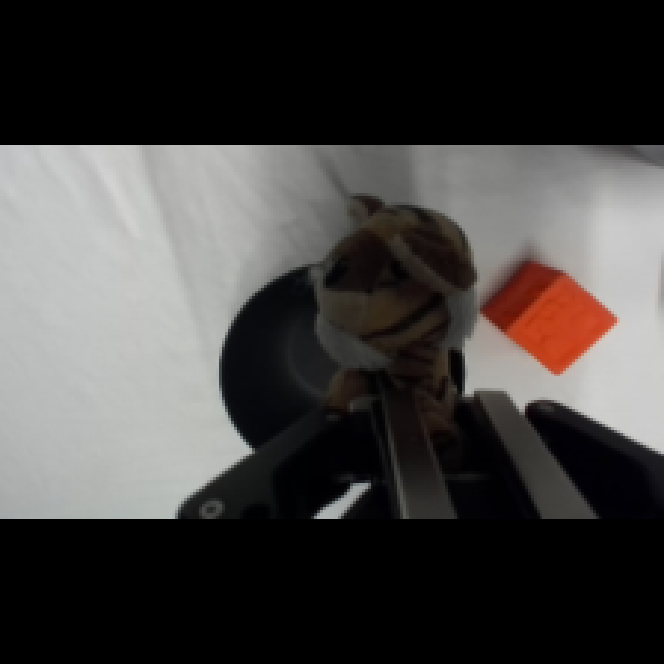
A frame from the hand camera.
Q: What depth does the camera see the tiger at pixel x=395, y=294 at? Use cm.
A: Approximately 12 centimetres.
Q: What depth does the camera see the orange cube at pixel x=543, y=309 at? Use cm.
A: Approximately 25 centimetres.
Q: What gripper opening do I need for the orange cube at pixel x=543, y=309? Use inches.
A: Around 3 inches, I'd say.
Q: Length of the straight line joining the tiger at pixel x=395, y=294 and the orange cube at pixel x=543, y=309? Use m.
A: Roughly 0.18 metres in a straight line.
